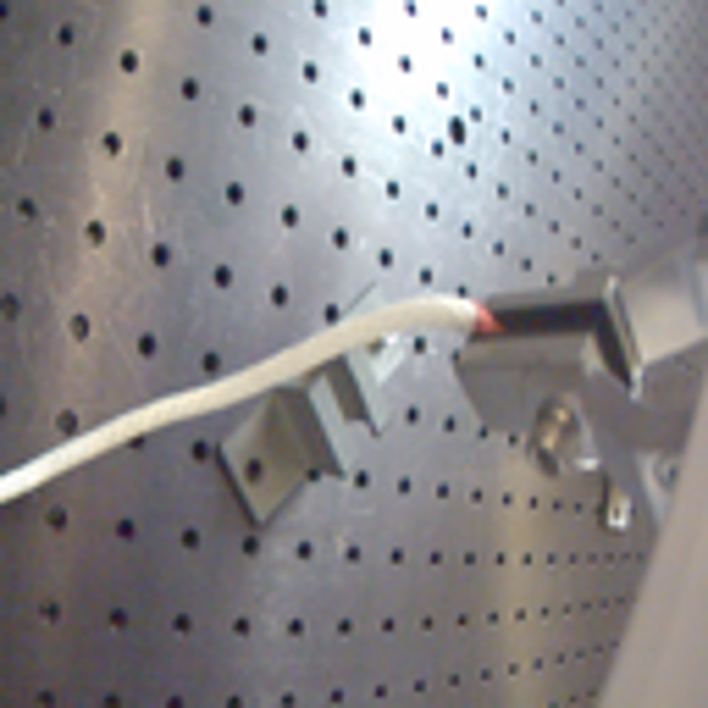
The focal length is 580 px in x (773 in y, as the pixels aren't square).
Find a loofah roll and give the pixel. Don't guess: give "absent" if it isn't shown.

absent

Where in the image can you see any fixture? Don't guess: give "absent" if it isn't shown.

x=306, y=428

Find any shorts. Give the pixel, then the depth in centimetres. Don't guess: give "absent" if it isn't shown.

absent

